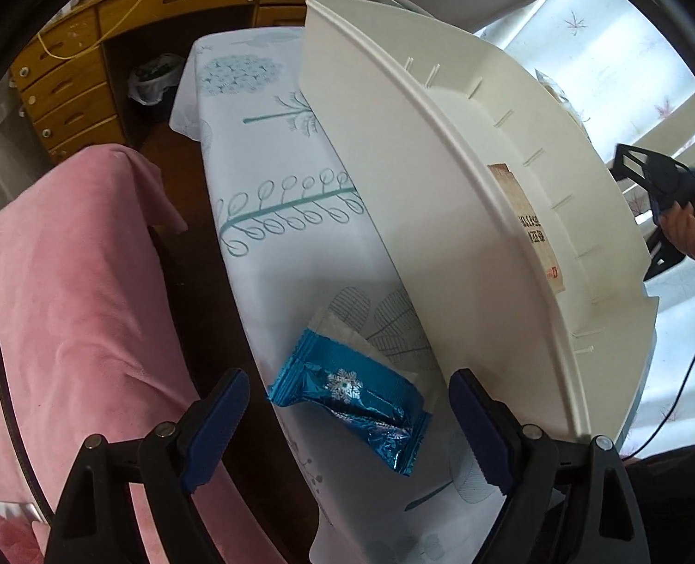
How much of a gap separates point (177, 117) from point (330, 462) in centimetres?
47.6

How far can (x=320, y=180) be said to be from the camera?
171 mm

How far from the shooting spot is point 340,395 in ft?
0.363

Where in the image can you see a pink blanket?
(70, 284)

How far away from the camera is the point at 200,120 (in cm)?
17.4

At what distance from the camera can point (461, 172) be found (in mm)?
87

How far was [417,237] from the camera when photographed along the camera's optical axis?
12.8cm

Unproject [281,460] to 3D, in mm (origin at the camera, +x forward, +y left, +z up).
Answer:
(652, 180, -484)

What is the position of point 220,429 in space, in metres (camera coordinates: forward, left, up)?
(0.079, 0.042, -0.048)

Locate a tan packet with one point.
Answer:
(528, 224)

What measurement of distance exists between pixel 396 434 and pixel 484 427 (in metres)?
0.048

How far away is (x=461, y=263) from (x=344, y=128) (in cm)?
10.9

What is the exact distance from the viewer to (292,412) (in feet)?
0.407

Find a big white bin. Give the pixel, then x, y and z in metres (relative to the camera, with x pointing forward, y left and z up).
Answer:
(417, 205), at (0.119, -0.030, 0.033)

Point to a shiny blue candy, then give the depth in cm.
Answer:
(348, 394), 11.1 cm

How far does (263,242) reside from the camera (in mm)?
148

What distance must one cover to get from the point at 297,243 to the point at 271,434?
2.287 ft

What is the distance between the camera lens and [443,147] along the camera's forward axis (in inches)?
3.54

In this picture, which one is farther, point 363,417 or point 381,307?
point 381,307

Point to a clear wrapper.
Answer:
(348, 334)

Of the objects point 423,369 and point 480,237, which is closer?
point 480,237
